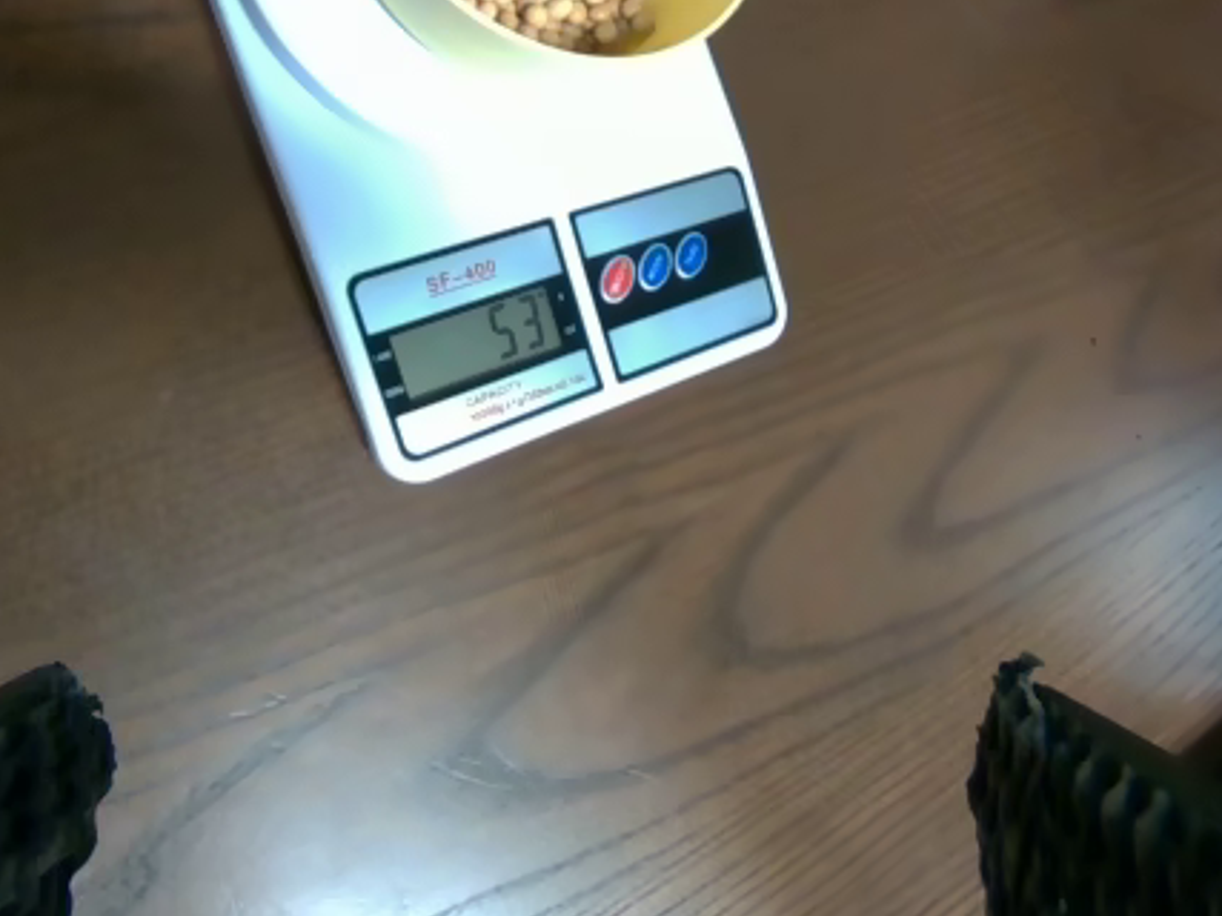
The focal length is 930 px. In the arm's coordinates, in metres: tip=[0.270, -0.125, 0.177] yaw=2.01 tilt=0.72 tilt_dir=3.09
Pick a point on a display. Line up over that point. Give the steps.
Display: at (473, 344)
Where the gripper would land: (294, 620)
Offset right in the image ≈ 0.045 m
Offset up in the image ≈ 0.081 m
Image right, in the arm's axes = (cos(yaw), sin(yaw)) = (cos(2.01), sin(2.01)) = (-0.425, 0.905)
Image up, in the arm's axes = (-sin(yaw), cos(yaw)) = (-0.905, -0.425)
Move = offset right × image right + offset up × image up = 0.045 × (-0.425, 0.905) + 0.081 × (-0.905, -0.425) = (-0.092, 0.006) m
Target = tip + move = (0.270, -0.125) + (-0.092, 0.006) = (0.178, -0.119) m
Length of the move = √((-0.092)² + 0.006²) = 0.092 m
Lined up before moving (within 0.02 m)? 0.092 ≥ 0.02, so no
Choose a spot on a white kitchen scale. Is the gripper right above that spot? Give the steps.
White kitchen scale: at (525, 210)
Where the gripper would land: (294, 620)
Offset right in the image ≈ 0.058 m
Offset up in the image ≈ 0.123 m
Image right, in the arm's axes = (cos(yaw), sin(yaw)) = (cos(2.01), sin(2.01)) = (-0.425, 0.905)
Image up, in the arm's axes = (-sin(yaw), cos(yaw)) = (-0.905, -0.425)
Move = offset right × image right + offset up × image up = 0.058 × (-0.425, 0.905) + 0.123 × (-0.905, -0.425) = (-0.136, 0.000) m
Target = tip + move = (0.270, -0.125) + (-0.136, 0.000) = (0.134, -0.125) m
Length of the move = √((-0.136)² + 0.000²) = 0.136 m
Lined up (within 0.02 m)? 0.136 ≥ 0.02, so no
